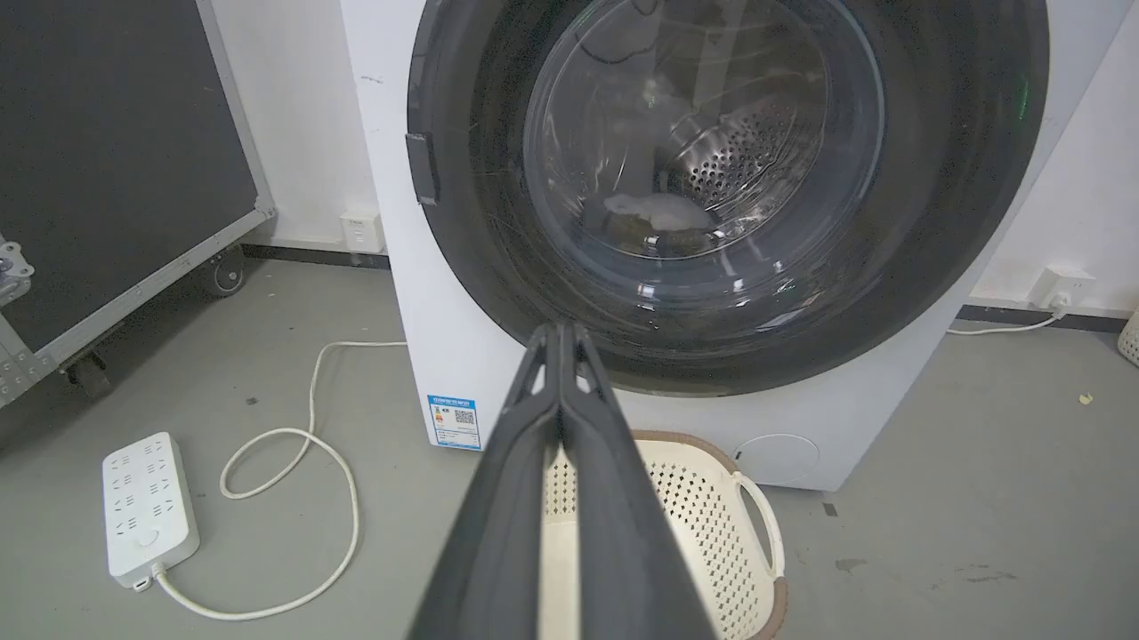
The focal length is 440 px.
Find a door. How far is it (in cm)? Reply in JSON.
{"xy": [481, 268], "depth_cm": 43.9}
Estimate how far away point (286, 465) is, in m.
0.67
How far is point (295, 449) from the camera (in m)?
0.70
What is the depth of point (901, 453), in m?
0.71
